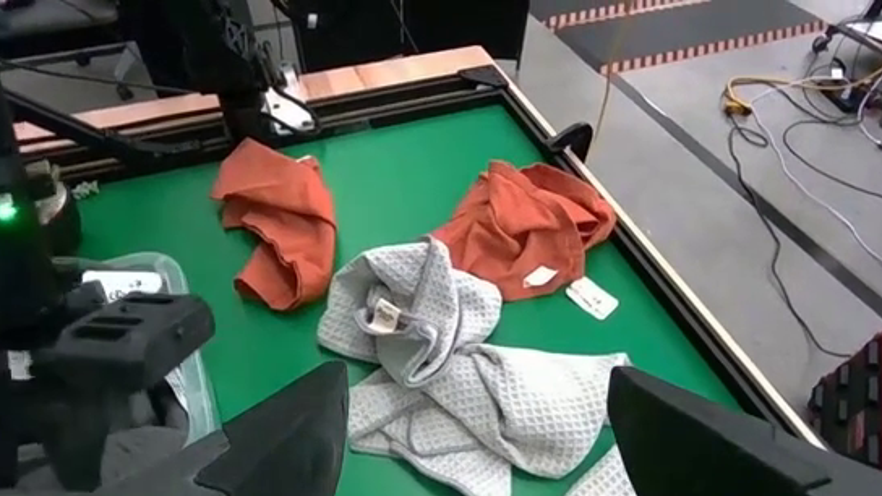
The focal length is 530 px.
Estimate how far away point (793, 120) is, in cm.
237.0
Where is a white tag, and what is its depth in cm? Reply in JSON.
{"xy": [590, 297], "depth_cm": 56.7}
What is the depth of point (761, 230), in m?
1.910
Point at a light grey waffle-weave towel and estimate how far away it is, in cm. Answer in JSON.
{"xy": [467, 406], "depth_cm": 45.0}
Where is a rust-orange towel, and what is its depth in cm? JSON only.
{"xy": [269, 187], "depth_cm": 60.0}
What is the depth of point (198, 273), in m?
0.579
